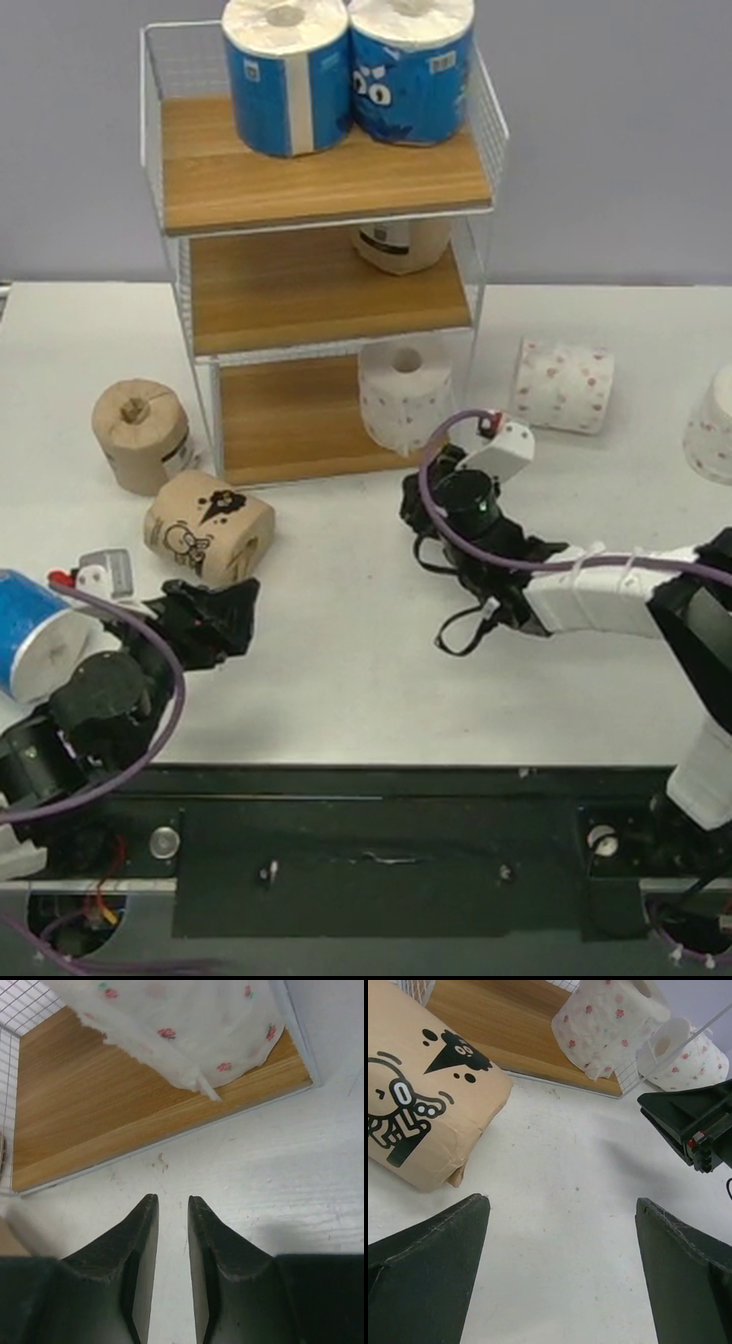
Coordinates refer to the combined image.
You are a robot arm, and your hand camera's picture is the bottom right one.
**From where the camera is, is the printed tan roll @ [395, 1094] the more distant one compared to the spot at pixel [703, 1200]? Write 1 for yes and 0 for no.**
0

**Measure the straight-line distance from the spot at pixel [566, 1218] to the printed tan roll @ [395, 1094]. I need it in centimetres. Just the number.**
20.3

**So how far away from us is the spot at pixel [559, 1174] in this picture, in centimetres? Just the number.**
36.1

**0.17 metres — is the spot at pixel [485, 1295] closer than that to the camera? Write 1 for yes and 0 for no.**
0

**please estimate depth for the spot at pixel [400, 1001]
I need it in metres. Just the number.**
0.217

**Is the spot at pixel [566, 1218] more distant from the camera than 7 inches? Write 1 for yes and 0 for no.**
1

